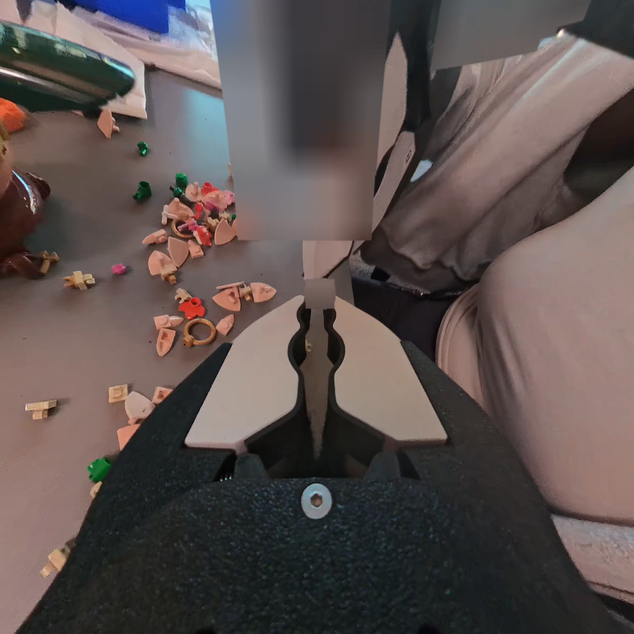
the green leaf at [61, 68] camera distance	8.8 cm
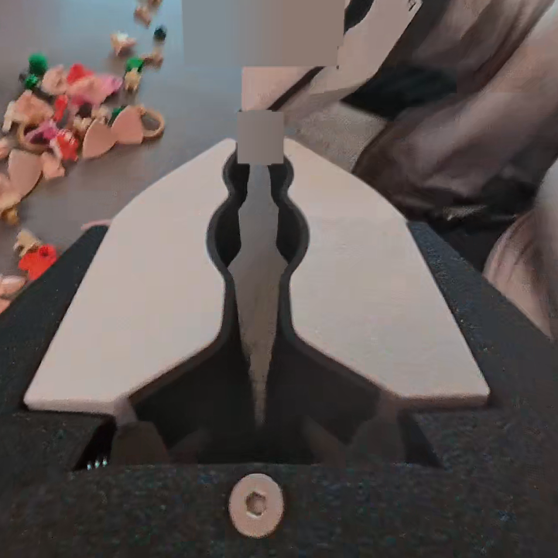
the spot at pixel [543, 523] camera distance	5.9 cm
